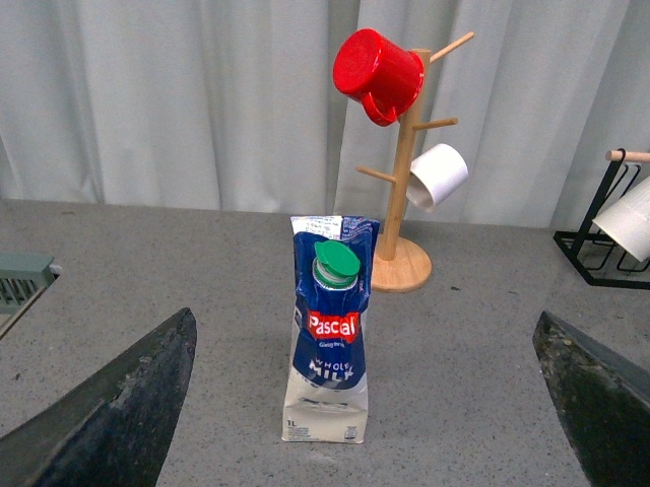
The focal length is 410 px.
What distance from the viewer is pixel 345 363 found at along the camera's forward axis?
0.901 ft

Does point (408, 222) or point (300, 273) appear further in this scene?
point (408, 222)

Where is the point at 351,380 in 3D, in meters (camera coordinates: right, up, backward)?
(0.019, -0.093, -0.288)

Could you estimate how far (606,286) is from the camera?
1.923 ft

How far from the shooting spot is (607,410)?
7.7 centimetres

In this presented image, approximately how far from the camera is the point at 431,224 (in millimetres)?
708

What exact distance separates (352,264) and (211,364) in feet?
0.790

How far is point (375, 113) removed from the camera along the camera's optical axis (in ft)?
1.313

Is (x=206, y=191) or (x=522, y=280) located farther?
(x=206, y=191)

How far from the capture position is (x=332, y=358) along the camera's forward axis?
272 mm

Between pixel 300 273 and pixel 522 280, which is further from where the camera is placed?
pixel 522 280

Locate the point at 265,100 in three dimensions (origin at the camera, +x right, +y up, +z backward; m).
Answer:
(-0.090, 0.225, -0.610)

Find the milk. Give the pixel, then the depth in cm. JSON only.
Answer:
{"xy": [327, 356], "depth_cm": 27.1}

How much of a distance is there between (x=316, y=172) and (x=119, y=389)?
0.616m

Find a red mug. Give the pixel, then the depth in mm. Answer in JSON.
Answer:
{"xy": [379, 63], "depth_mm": 378}

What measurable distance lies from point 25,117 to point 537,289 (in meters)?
0.811

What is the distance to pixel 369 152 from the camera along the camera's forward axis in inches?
24.90

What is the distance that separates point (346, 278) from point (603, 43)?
0.555 m

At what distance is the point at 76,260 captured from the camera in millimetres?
571
